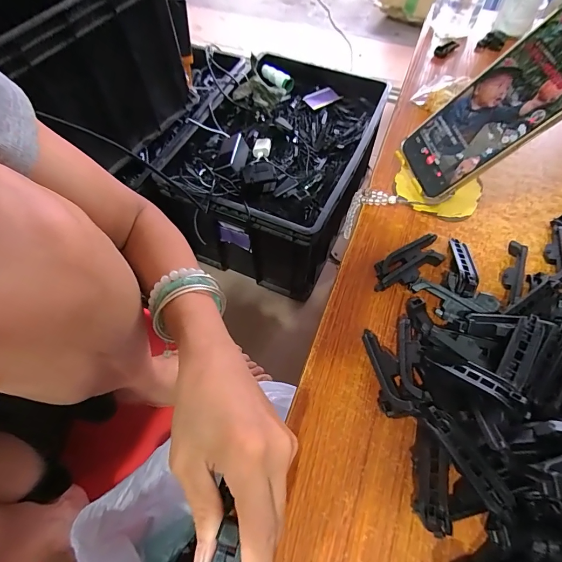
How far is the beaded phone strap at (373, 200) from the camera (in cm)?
41.1
